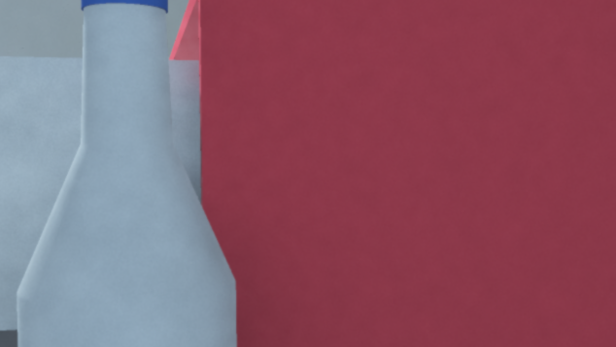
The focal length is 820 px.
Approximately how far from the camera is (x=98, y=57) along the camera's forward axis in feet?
0.921

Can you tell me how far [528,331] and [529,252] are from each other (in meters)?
0.037

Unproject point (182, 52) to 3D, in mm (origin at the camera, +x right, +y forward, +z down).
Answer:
(-86, 566, -83)

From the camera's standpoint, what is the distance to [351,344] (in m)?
0.360

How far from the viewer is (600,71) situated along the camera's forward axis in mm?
381

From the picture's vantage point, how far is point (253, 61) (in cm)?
34.8

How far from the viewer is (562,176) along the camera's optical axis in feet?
1.241

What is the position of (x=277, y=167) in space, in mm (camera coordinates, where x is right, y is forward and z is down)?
(-13, 351, -2)

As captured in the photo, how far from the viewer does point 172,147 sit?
292mm

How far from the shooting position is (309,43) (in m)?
0.353

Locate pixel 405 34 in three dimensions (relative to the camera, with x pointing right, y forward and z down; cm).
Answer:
(4.3, 36.1, -6.1)

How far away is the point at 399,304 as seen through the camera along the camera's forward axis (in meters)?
0.364

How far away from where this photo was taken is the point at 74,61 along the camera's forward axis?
34.8 centimetres
